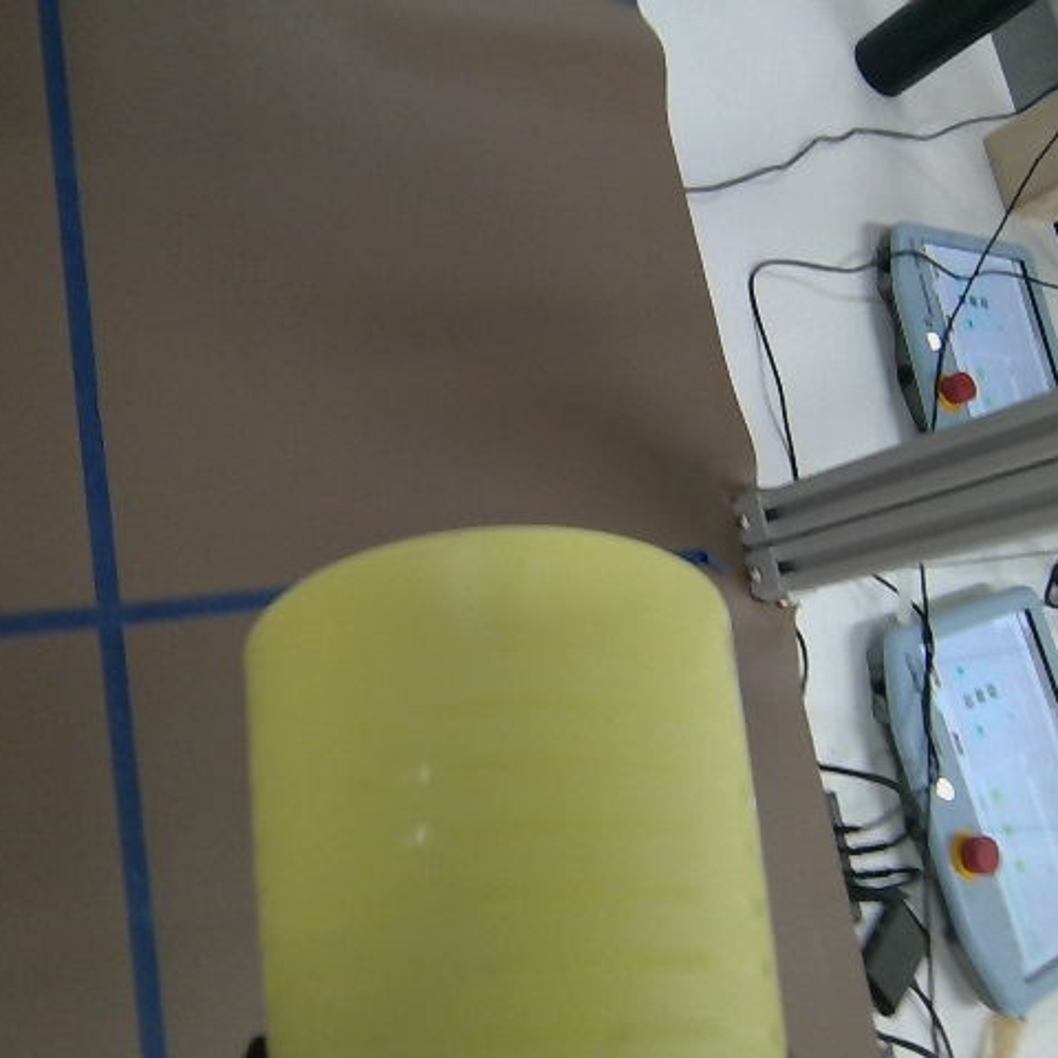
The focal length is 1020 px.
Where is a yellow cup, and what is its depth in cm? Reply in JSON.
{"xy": [505, 825], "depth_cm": 11.2}
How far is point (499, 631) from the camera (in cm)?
12.0
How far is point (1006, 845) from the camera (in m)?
0.780
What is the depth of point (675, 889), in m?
0.115
